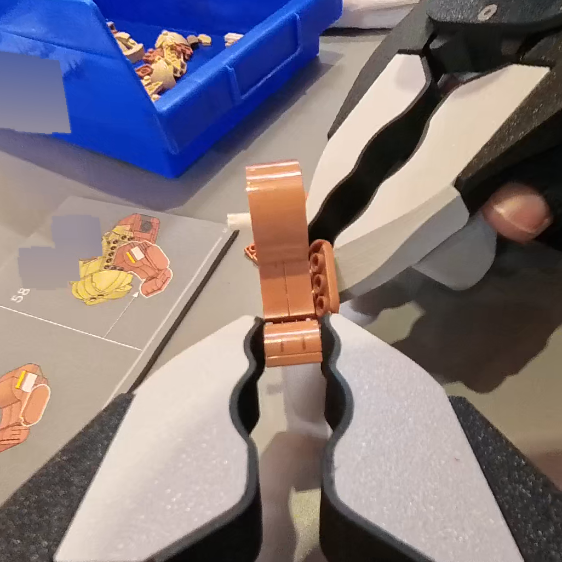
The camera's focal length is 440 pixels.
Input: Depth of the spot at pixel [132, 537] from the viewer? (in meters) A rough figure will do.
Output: 0.06 meters
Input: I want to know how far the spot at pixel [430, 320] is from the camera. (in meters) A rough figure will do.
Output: 0.21 meters
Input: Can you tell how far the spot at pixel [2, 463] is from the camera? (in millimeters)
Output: 181 millimeters
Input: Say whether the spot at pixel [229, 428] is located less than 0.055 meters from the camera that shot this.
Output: No
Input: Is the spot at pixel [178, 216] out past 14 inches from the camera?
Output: No
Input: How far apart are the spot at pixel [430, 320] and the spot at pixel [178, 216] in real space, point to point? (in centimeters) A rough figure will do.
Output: 16 centimeters
